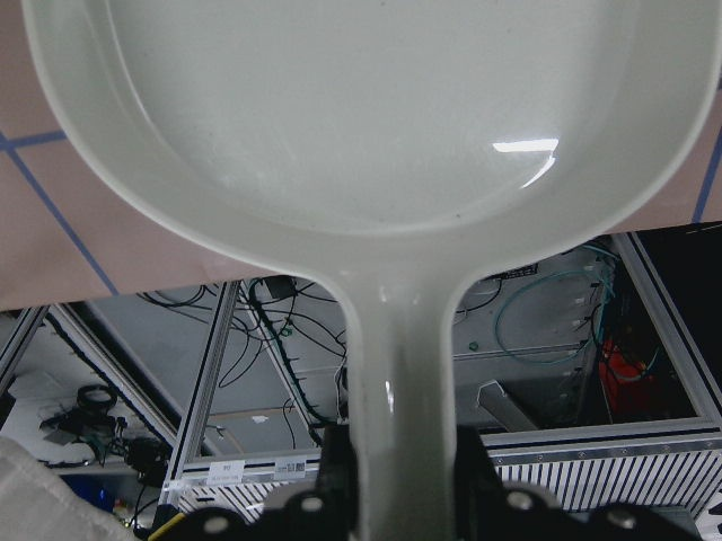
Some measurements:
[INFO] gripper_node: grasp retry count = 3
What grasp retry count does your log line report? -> 3 retries
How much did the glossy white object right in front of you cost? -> I can't tell its price from the photo.
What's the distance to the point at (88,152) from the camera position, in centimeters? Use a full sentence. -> From where the picture was taken, the point at (88,152) is about 15.6 cm away.
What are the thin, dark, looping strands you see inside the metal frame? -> Cables
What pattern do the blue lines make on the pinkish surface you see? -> A grid
